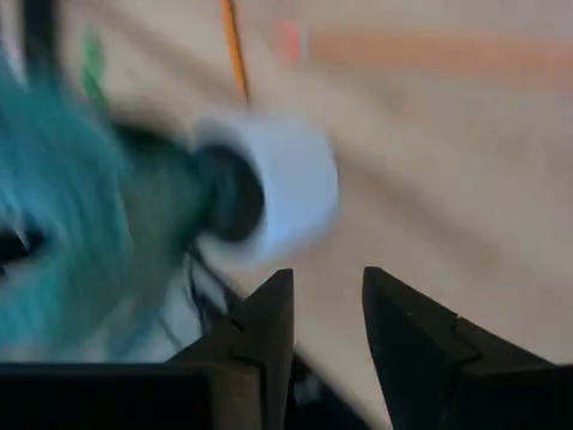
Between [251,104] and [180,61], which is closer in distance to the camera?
[251,104]

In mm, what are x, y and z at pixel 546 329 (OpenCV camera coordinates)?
(147, 65, 215)

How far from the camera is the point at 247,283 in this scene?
37.9cm

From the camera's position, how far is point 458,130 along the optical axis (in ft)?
0.72

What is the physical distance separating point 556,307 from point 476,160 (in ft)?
0.30

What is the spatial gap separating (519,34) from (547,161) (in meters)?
0.07

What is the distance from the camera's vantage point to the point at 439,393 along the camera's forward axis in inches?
2.44

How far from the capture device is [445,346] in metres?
0.06

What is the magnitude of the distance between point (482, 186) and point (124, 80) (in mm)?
384

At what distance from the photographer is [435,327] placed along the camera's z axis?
69mm

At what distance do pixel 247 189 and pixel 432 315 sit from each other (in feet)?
0.59

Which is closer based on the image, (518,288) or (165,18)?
(518,288)

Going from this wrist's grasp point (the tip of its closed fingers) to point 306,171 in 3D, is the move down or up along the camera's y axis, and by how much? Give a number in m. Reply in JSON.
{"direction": "up", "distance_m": 0.047}

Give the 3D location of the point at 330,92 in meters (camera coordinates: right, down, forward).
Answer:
(0.030, -0.084, 0.266)

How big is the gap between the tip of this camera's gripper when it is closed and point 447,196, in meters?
0.15

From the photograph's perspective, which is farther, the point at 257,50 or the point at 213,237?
the point at 257,50

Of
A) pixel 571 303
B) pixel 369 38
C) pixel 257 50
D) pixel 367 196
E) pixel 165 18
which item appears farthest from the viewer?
pixel 165 18

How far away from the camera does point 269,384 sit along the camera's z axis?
0.06 meters

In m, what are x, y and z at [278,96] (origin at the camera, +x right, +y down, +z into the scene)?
(-0.006, -0.091, 0.296)

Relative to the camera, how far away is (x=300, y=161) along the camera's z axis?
25.1 centimetres

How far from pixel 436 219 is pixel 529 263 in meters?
0.06

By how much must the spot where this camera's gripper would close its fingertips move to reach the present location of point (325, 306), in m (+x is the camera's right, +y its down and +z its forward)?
(0.021, 0.057, 0.211)

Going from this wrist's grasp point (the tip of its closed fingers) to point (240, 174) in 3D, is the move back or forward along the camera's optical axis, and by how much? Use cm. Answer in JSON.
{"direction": "forward", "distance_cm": 13.3}

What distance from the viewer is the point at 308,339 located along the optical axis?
1.126 ft

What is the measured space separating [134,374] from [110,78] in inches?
19.11

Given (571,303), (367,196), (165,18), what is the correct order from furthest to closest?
(165,18)
(367,196)
(571,303)

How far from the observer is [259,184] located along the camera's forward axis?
234mm
